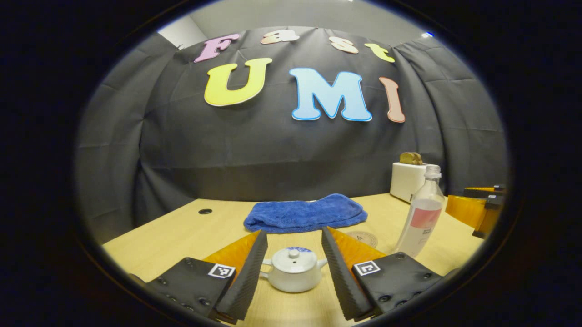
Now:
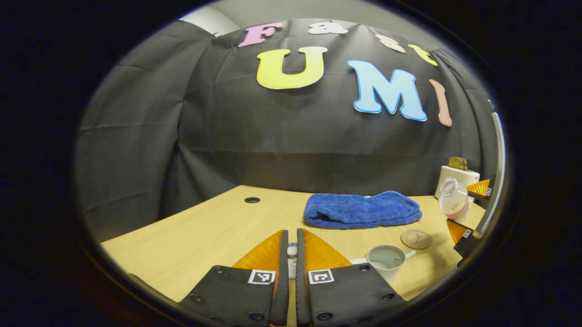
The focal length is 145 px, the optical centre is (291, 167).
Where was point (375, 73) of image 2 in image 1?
[317, 79]
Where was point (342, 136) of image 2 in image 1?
[281, 146]
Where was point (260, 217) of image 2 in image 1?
[209, 226]
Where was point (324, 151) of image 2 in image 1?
[266, 161]
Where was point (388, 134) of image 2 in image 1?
[329, 138]
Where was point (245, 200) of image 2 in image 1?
[199, 211]
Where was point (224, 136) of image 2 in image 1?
[178, 153]
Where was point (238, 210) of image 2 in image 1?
[192, 220]
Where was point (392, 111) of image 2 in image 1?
[332, 115]
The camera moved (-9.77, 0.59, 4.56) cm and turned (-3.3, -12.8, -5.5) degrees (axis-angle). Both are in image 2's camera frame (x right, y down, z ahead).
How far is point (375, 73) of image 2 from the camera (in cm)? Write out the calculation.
In image 1: (317, 79)
Lens distortion: too large to triangulate
Depth ≈ 46.2 cm
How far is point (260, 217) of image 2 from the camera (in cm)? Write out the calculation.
In image 1: (209, 226)
Lens distortion: too large to triangulate
Depth ≈ 37.4 cm
